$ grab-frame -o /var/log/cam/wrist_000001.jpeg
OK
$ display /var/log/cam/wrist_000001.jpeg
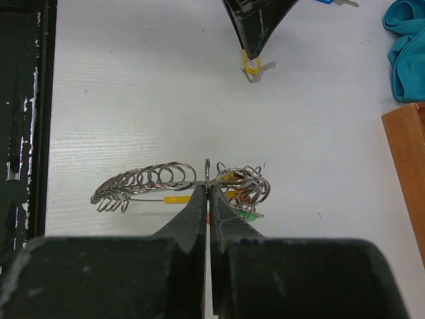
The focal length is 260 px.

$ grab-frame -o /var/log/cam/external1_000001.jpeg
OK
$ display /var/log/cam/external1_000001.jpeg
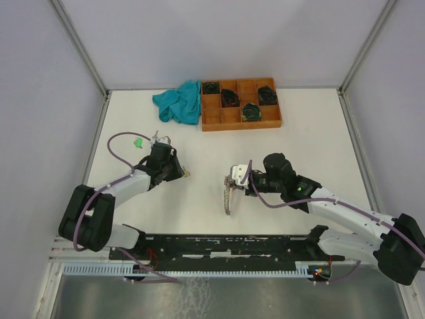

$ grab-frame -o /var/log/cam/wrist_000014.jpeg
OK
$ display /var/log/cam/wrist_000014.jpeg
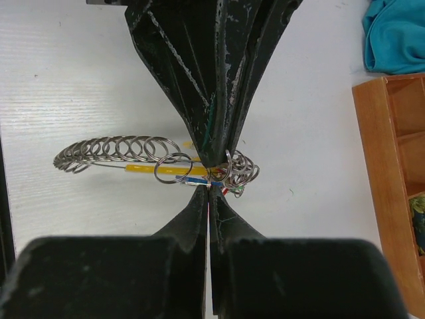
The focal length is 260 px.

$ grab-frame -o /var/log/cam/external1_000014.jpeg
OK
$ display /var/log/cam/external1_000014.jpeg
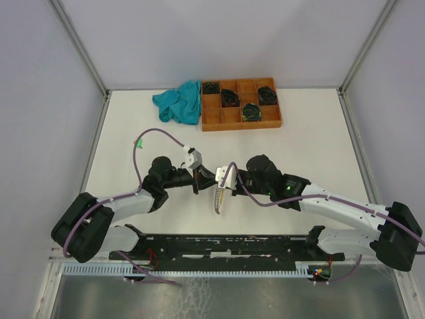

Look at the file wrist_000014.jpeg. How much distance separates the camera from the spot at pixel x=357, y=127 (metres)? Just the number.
0.391
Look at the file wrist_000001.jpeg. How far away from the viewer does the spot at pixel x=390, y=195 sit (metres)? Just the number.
0.361
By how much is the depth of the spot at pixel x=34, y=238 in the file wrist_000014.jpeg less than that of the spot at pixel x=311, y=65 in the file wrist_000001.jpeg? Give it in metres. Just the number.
0.143
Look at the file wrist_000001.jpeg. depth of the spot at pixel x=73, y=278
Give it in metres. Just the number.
0.030
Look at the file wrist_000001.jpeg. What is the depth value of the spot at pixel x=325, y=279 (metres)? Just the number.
0.030
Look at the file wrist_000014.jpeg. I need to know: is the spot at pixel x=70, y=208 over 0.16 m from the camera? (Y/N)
Y
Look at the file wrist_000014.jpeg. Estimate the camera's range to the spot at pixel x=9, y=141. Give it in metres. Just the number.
0.232
